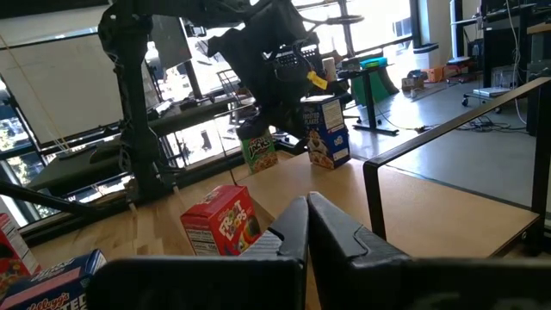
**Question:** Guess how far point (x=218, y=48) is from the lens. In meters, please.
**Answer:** Approx. 0.413 m.

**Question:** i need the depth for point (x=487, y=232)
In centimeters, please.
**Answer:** Approx. 26.7 cm.

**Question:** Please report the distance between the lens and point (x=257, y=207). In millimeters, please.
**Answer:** Approx. 448 mm.

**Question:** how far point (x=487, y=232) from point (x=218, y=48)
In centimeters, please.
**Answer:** Approx. 40.1 cm.

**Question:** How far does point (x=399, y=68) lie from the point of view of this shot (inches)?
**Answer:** Approx. 182.6 in.

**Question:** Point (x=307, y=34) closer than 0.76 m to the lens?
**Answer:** Yes.

